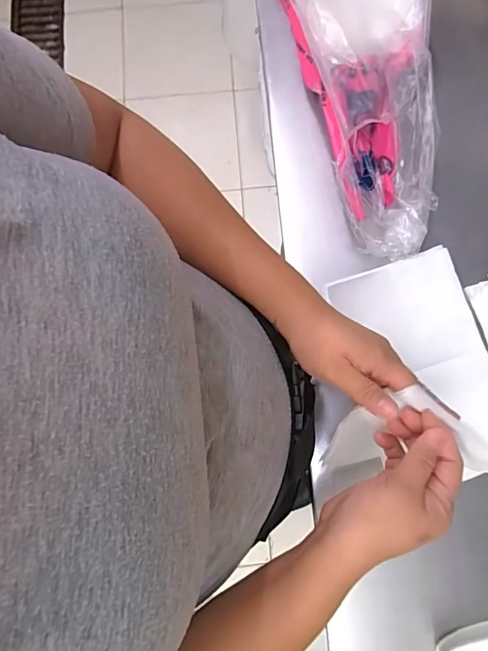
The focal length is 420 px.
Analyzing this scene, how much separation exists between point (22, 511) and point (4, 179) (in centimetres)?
12.3

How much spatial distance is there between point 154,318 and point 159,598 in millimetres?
117

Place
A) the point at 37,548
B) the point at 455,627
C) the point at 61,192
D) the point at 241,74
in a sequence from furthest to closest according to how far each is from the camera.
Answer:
the point at 241,74 > the point at 455,627 > the point at 61,192 > the point at 37,548

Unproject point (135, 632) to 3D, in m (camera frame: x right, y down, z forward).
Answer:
(-0.039, 0.119, 0.172)

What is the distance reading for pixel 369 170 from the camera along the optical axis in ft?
1.562

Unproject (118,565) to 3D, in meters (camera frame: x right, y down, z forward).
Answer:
(-0.044, 0.091, 0.170)

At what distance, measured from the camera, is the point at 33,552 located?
0.515 feet

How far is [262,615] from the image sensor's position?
285mm

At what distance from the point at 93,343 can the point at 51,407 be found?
2.8 cm

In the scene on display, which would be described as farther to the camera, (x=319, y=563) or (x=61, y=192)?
(x=319, y=563)

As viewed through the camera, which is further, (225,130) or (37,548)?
(225,130)

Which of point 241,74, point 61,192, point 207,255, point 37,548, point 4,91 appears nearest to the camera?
point 37,548

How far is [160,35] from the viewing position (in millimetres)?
1823

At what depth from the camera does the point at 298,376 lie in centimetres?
36.3

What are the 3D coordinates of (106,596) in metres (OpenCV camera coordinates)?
(-0.048, 0.100, 0.165)

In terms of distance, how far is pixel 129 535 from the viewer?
0.573 ft

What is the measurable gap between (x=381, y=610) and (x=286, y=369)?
12.21 inches

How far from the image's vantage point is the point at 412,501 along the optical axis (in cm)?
26.8

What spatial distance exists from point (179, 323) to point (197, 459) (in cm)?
6.9

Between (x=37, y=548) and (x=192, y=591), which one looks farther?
(x=192, y=591)

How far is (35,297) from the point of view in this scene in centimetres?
17.6

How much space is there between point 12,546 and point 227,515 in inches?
6.09

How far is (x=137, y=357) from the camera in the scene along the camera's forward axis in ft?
0.635
